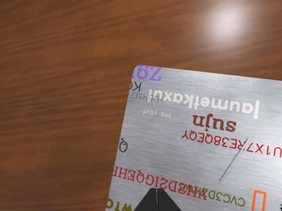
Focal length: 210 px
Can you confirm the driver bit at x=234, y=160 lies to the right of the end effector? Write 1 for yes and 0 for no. 1
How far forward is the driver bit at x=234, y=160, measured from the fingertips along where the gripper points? Close to 14.0 cm.
